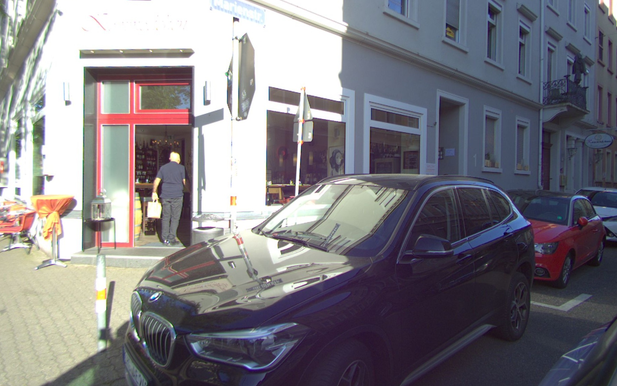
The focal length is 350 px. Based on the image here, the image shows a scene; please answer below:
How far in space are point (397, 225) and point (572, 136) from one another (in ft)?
59.7

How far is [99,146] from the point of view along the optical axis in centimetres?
615

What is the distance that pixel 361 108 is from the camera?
314 inches

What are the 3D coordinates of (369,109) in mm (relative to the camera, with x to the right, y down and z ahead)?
(1405, -1847, 8101)

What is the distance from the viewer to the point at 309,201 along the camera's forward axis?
3492mm

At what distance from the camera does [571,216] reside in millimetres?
6111

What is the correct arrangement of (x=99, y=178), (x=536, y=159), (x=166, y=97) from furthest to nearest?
(x=536, y=159) → (x=166, y=97) → (x=99, y=178)

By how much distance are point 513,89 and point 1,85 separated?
711 inches

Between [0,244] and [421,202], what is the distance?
328 inches

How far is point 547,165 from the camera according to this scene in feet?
54.0

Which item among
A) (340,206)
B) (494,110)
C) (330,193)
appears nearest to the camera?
(330,193)

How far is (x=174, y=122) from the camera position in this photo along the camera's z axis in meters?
6.10

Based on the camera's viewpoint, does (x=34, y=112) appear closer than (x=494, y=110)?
Yes

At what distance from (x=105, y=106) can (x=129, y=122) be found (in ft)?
1.88

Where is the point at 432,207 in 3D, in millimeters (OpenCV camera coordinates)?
(1060, 116, 3080)

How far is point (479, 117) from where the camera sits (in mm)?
11563

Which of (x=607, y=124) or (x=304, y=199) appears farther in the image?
(x=607, y=124)

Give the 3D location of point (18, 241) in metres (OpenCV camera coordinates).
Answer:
(-6.07, 0.98, 7.10)

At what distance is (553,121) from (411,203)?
55.0 feet

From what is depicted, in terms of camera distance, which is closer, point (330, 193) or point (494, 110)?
point (330, 193)

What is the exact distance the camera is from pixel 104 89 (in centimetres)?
621

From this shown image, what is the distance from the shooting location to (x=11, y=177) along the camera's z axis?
10.6 m

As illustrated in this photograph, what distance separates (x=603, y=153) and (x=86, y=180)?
24.1 meters
